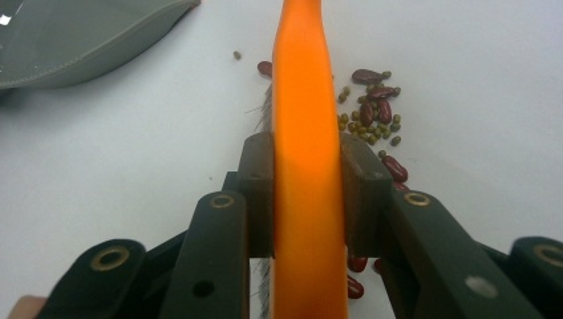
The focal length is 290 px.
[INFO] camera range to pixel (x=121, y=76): 0.21 metres.
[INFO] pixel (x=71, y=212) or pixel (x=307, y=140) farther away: Pixel (x=71, y=212).
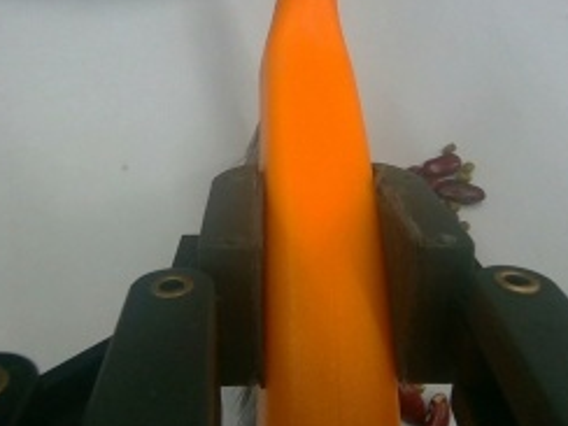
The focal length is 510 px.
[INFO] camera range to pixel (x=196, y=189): 0.18 metres.
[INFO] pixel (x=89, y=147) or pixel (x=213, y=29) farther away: Pixel (x=213, y=29).
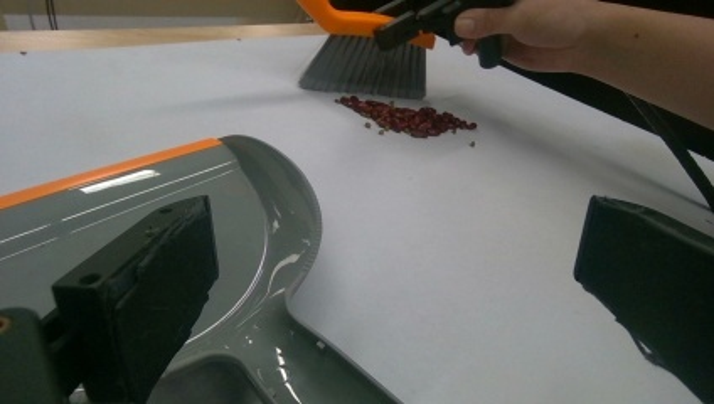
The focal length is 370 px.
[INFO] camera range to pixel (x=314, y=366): 0.12 metres.
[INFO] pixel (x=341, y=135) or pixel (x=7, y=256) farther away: Pixel (x=341, y=135).
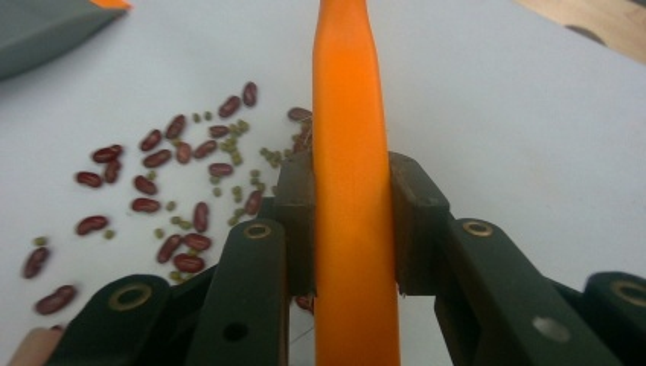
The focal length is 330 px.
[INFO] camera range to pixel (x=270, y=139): 0.20 metres.
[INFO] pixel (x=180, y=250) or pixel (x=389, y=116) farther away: Pixel (x=389, y=116).
